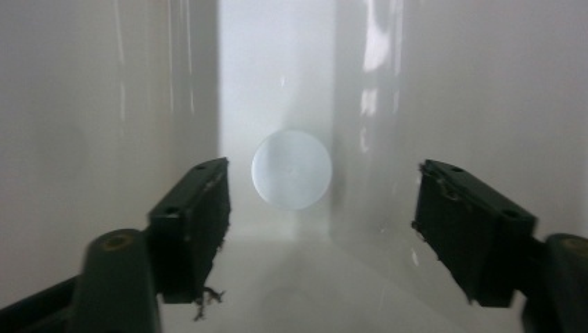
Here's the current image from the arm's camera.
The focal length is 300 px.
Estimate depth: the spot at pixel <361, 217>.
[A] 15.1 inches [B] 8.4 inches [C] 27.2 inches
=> [B] 8.4 inches
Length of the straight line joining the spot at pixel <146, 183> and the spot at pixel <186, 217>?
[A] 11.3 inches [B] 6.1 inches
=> [B] 6.1 inches
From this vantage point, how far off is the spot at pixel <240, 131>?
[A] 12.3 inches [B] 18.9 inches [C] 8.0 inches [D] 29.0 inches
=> [C] 8.0 inches
